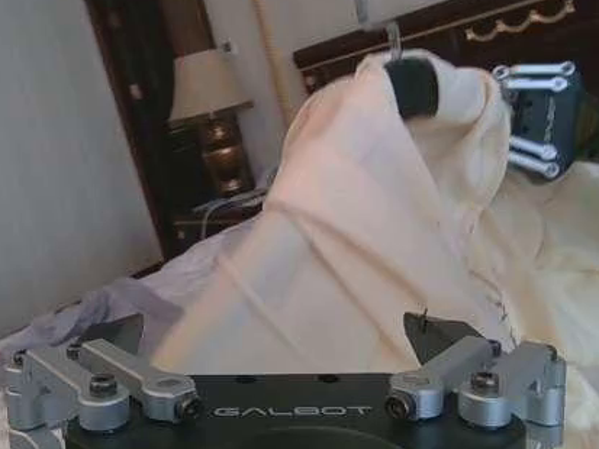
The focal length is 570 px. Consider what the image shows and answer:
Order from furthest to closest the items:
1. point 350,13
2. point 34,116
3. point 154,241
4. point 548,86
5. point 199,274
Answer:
point 154,241 > point 34,116 > point 350,13 > point 199,274 > point 548,86

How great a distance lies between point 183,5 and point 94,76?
1051 millimetres

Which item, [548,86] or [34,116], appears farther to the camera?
[34,116]

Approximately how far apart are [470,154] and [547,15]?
173.0 cm

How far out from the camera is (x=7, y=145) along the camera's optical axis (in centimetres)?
326.9

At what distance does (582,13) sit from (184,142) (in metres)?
2.682

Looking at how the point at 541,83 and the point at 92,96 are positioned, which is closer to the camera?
the point at 541,83

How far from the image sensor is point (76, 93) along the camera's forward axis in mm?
3584

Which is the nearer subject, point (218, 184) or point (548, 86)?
point (548, 86)

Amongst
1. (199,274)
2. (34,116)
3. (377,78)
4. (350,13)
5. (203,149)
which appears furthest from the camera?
(34,116)

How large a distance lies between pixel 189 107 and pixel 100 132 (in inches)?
51.75

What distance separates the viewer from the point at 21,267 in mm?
3319

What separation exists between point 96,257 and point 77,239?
0.176 meters

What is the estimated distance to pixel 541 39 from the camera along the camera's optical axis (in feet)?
6.256

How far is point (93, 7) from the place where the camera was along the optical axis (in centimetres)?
356.5

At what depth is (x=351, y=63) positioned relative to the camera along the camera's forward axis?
237.9 centimetres

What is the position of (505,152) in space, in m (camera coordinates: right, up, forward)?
(0.143, 0.051, 0.411)

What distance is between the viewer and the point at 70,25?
3.552 meters

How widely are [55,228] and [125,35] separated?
1363 mm

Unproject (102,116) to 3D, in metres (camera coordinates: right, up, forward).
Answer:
(-1.327, 0.726, 3.712)

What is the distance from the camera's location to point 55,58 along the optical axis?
348.0 centimetres

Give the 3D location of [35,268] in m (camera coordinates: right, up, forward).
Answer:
(-1.619, -0.275, 3.384)

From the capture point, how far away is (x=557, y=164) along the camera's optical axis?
16.88 inches
